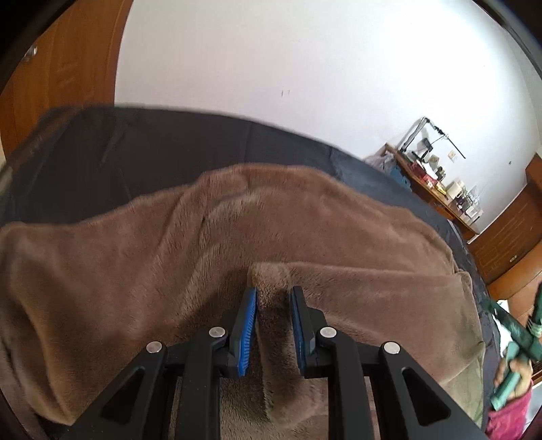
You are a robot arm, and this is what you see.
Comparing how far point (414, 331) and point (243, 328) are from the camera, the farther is point (414, 331).
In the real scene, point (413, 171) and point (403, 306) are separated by 1.493 m, point to point.
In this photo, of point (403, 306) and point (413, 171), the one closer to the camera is point (403, 306).
